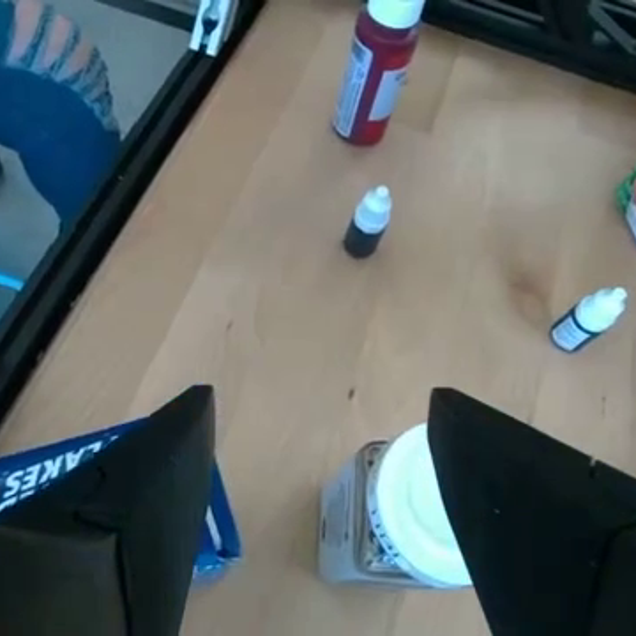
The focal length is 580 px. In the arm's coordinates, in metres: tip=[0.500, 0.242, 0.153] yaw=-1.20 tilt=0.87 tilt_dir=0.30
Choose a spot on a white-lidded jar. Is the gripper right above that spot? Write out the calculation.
White-lidded jar: pixel (393, 520)
Going straight down, the gripper lands at: (269, 535)
Offset right in the picture ≈ 0.027 m
Offset up in the picture ≈ -0.010 m (as if seen from straight overhead; perspective puts the point's pixel above the landing spot)
Picture right, in the arm's axes = (cos(yaw), sin(yaw)) = (cos(-1.20), sin(-1.20)) = (0.362, -0.932)
Picture up, in the arm's axes = (-sin(yaw), cos(yaw)) = (0.932, 0.362)
Move = offset right × picture right + offset up × picture up = 0.027 × (0.362, -0.932) + (-0.010) × (0.932, 0.362) = (0.000, -0.029) m
Target = tip + move = (0.500, 0.242) + (0.000, -0.029) = (0.500, 0.213) m
Distance to move = √(0.000² + (-0.029)²) = 0.029 m
Lined up (within 0.02 m)? 0.029 ≥ 0.02, so no
